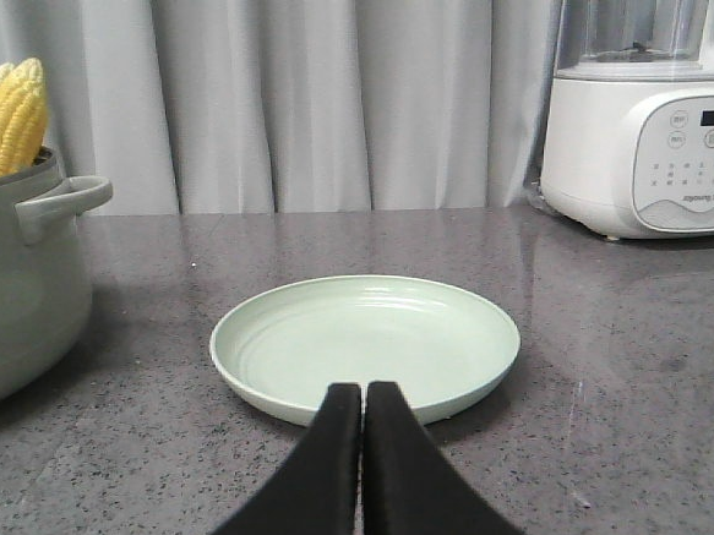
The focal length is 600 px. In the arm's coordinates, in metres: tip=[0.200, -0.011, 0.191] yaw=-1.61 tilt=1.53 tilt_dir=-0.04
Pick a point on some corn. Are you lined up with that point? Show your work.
Corn: pixel (10, 115)
Going straight down, the gripper lands: below the picture
Offset right in the picture ≈ -0.226 m
Offset up in the picture ≈ 0.300 m
Picture right, in the arm's axes = (cos(yaw), sin(yaw)) = (cos(-1.61), sin(-1.61)) = (-0.039, -0.999)
Picture up, in the arm's axes = (-sin(yaw), cos(yaw)) = (0.999, -0.039)
Move = offset right × picture right + offset up × picture up = -0.226 × (-0.039, -0.999) + 0.300 × (0.999, -0.039) = (0.309, 0.214) m
New position = tip + move = (0.200, -0.011) + (0.309, 0.214) = (0.509, 0.203) m
Distance to move = √(0.309² + 0.214²) = 0.376 m
Lined up (within 0.02 m)? 0.376 ≥ 0.02, so no
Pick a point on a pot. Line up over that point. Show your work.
Pot: pixel (31, 282)
Going straight down, the gripper lands: below the picture
Offset right in the picture ≈ -0.195 m
Offset up in the picture ≈ 0.226 m
Picture right, in the arm's axes = (cos(yaw), sin(yaw)) = (cos(-1.61), sin(-1.61)) = (-0.039, -0.999)
Picture up, in the arm's axes = (-sin(yaw), cos(yaw)) = (0.999, -0.039)
Move = offset right × picture right + offset up × picture up = -0.195 × (-0.039, -0.999) + 0.226 × (0.999, -0.039) = (0.233, 0.186) m
New position = tip + move = (0.200, -0.011) + (0.233, 0.186) = (0.433, 0.175) m
Distance to move = √(0.233² + 0.186²) = 0.298 m
Lined up already (within 0.02 m)? 0.298 ≥ 0.02, so no
